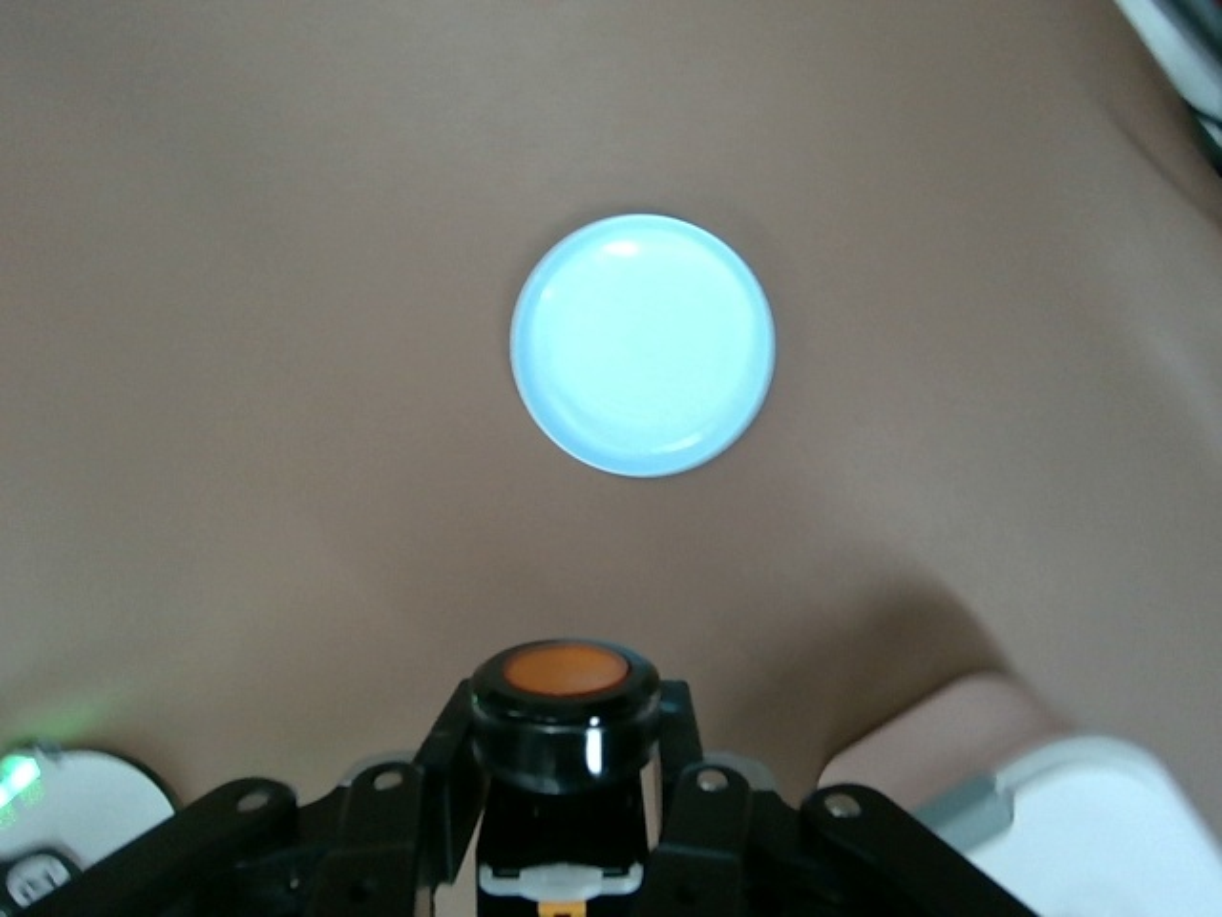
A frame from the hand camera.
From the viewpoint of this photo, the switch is 13.7cm away.
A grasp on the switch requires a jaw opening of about 3.2cm.
